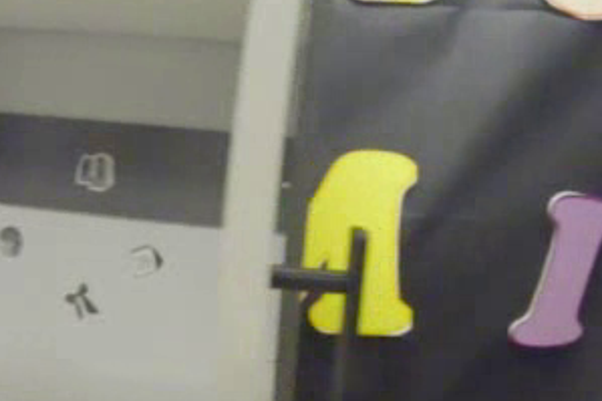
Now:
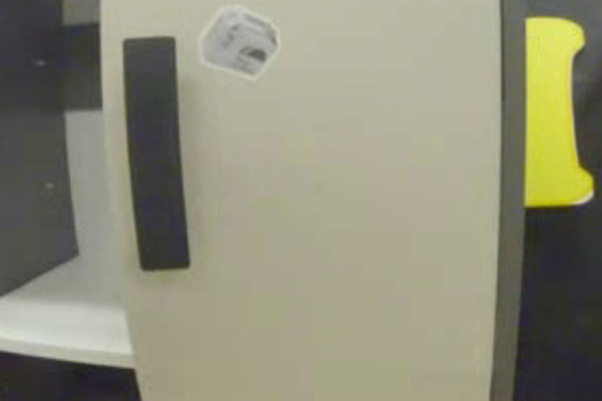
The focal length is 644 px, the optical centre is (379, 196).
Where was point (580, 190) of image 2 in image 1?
[399, 322]
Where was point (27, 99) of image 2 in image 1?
out of view
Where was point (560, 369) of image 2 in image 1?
out of view
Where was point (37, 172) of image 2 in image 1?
out of view
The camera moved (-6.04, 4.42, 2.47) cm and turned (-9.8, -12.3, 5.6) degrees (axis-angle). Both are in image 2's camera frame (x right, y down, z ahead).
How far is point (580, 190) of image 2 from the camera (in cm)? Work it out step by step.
Match in image 1: (399, 322)
Lens distortion: too large to triangulate
Depth by eye: about 96.2 cm
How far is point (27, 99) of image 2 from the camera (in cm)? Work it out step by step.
Match in image 1: out of view, so can't triangulate
Depth by eye: about 66.7 cm
